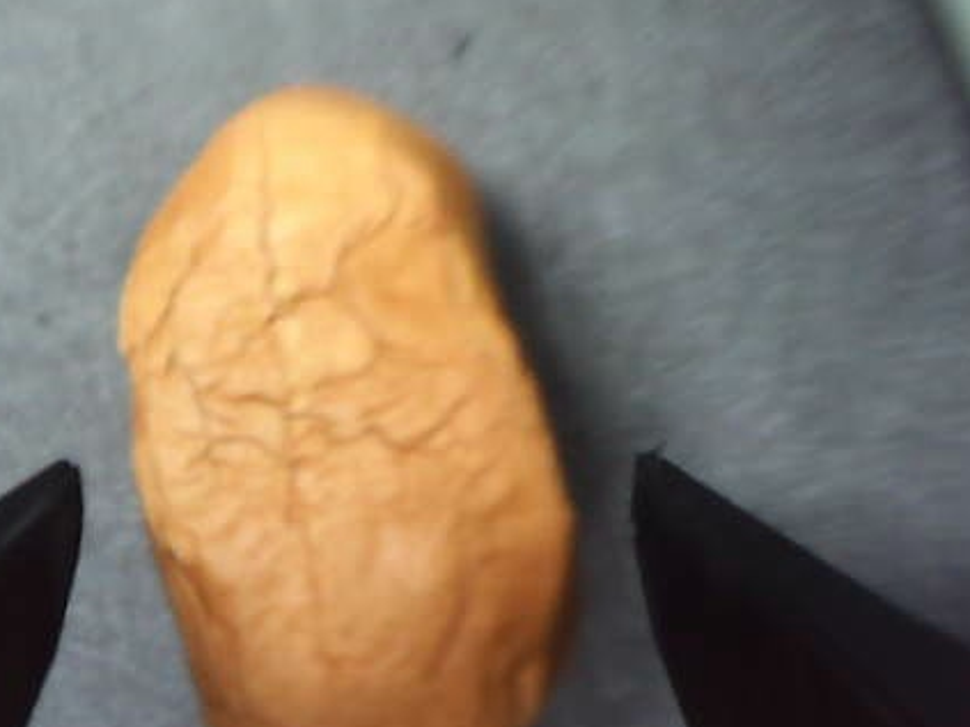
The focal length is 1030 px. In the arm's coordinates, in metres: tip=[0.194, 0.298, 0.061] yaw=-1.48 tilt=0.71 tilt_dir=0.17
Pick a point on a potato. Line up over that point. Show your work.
Potato: at (338, 457)
Where the gripper would land: (363, 492)
Offset right in the picture ≈ -0.003 m
Offset up in the picture ≈ 0.002 m
Picture right, in the arm's axes = (cos(yaw), sin(yaw)) = (cos(-1.48), sin(-1.48)) = (0.091, -0.996)
Picture up, in the arm's axes = (-sin(yaw), cos(yaw)) = (0.996, 0.091)
Move = offset right × picture right + offset up × picture up = -0.003 × (0.091, -0.996) + 0.002 × (0.996, 0.091) = (0.002, 0.003) m
New position = tip + move = (0.194, 0.298) + (0.002, 0.003) = (0.196, 0.301) m
Distance to move = √(0.002² + 0.003²) = 0.004 m
Lined up before moving (within 0.02 m)? 0.004 < 0.02, so yes
